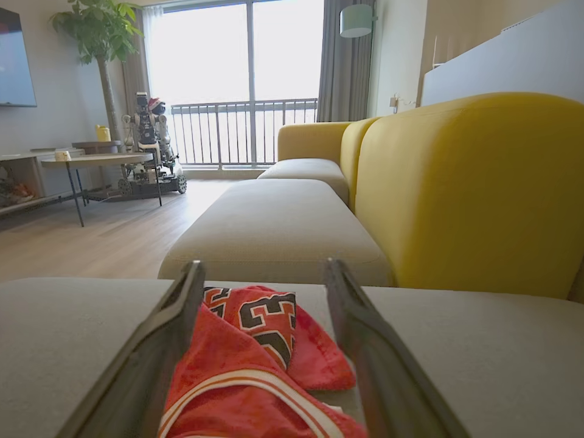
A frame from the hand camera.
**Question:** From the camera, how far is pixel [106, 274], in meters?
**Answer:** 1.32 meters

**Question:** Measure pixel [500, 314] to pixel [16, 71], straight line. Use meters.
**Answer:** 3.41 meters

**Question:** Which is nearer to the camera, would you say: pixel [16, 71] or pixel [237, 415]?
**Answer:** pixel [237, 415]

**Question:** Work out how far pixel [237, 415] is from pixel [91, 79]. Use meters.
**Answer:** 4.08 meters

**Question:** How far away from the viewer does pixel [500, 314] sit, in meters?
**Answer:** 0.44 meters

**Question:** Could you check if pixel [91, 79] is closer to the camera than 5 meters? Reply YES or NO.
**Answer:** YES

**Question:** Which sits closer to the camera, pixel [549, 15] or pixel [468, 41], in this frame?
**Answer:** pixel [549, 15]

**Question:** So how far is pixel [468, 41] from pixel [549, 15], in meters?
**Answer:** 1.06 meters

